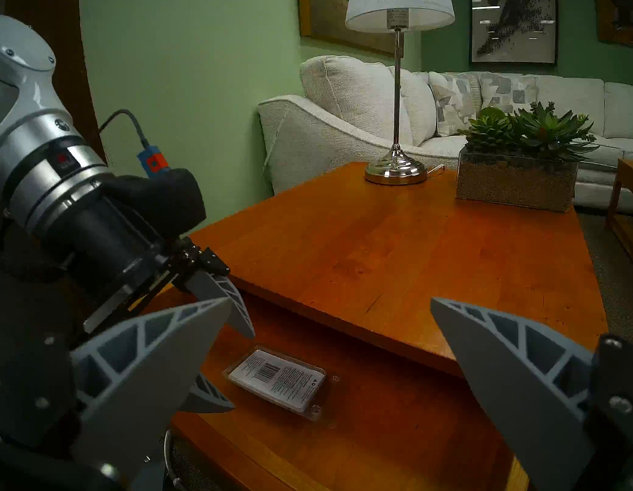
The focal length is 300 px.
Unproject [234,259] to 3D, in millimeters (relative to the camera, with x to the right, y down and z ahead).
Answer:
(-113, 20, 408)

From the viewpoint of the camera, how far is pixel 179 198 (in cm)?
18.1

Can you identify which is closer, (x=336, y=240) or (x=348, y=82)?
(x=336, y=240)

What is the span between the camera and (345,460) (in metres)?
0.262

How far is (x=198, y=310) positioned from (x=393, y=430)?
27.3cm

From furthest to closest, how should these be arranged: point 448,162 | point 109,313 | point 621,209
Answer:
1. point 621,209
2. point 448,162
3. point 109,313

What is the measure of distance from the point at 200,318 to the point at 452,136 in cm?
217.5

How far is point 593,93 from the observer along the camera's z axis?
1.827m

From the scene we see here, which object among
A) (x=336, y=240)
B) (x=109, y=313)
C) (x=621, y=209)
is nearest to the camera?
(x=109, y=313)

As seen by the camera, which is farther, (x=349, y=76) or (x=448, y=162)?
(x=349, y=76)

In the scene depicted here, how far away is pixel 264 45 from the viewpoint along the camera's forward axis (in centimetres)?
99.5

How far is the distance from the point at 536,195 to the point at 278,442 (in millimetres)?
533

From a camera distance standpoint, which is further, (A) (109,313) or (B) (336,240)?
(B) (336,240)

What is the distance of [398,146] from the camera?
0.672 m

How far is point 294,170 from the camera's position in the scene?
106.1cm

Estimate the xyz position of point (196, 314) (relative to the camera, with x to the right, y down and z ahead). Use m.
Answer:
(-0.037, 0.021, 0.091)

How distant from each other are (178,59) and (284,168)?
49.0cm

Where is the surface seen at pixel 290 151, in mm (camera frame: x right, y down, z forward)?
(-98, -334, 1040)

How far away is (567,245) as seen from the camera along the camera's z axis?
0.356m

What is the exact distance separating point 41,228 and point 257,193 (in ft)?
3.301

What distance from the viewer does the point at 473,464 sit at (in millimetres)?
237

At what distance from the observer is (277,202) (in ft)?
1.970
